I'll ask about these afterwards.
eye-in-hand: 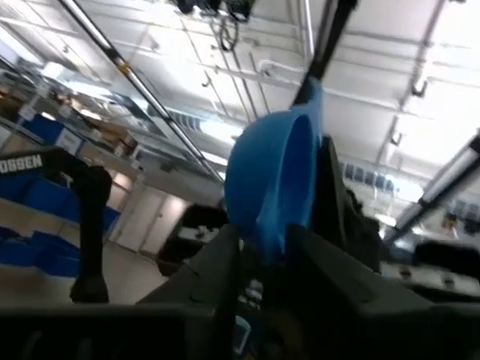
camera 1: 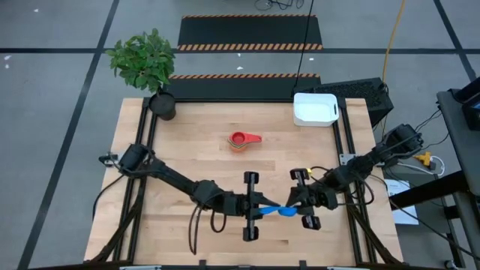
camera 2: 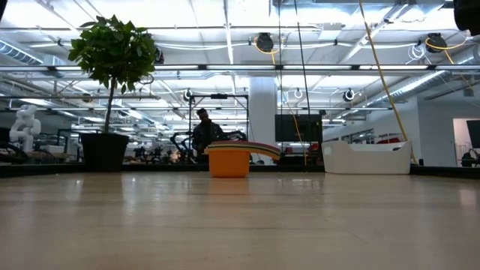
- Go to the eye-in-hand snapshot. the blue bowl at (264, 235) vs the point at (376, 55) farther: The point at (376, 55)
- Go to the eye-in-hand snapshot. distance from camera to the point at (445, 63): 220 cm
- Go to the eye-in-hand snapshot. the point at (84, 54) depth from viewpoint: 374 cm
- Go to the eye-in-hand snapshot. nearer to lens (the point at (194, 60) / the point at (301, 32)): The point at (301, 32)
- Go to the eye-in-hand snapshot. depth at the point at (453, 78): 227 cm
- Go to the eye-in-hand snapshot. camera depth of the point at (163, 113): 403 cm
